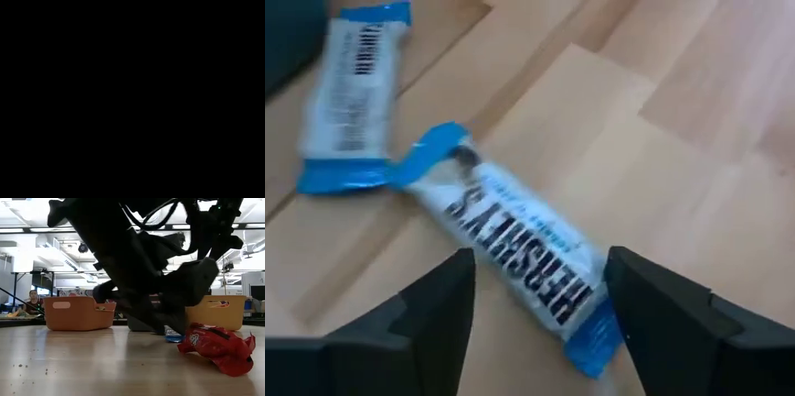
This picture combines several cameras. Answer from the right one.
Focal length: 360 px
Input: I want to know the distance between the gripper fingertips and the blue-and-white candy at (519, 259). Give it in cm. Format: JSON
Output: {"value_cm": 0.8}
